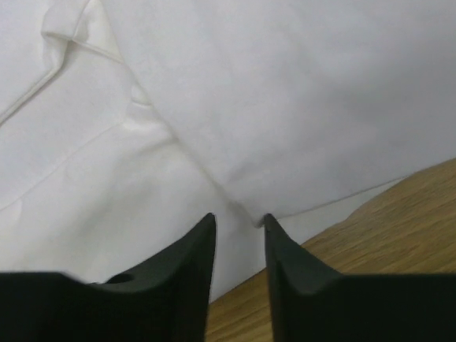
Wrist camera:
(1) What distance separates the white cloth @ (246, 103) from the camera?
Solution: 158 mm.
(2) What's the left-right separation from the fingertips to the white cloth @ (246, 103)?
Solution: Right by 4 mm.
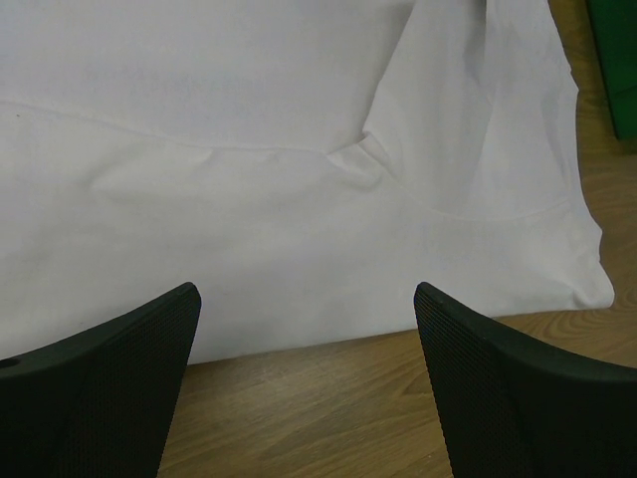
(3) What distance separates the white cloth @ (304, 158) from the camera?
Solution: 232 mm.
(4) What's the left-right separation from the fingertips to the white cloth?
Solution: Left by 4 mm.
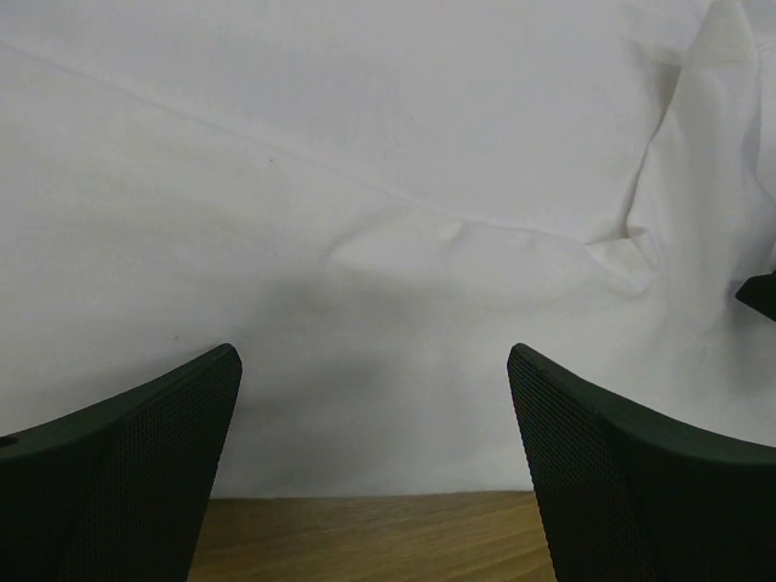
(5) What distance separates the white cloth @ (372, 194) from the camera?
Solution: 184 mm.
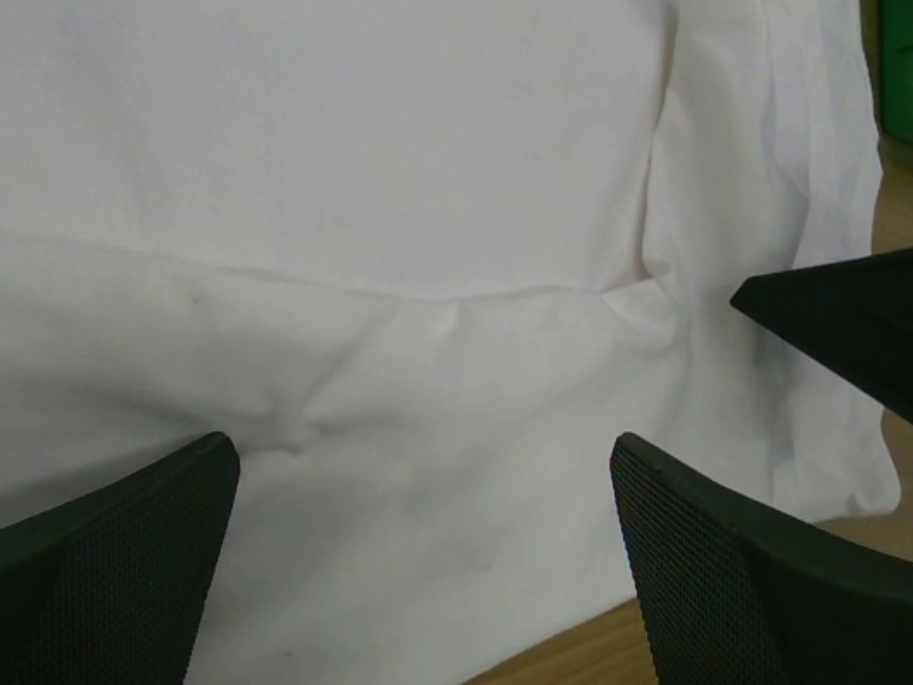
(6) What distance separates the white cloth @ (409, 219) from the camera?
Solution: 184 mm.
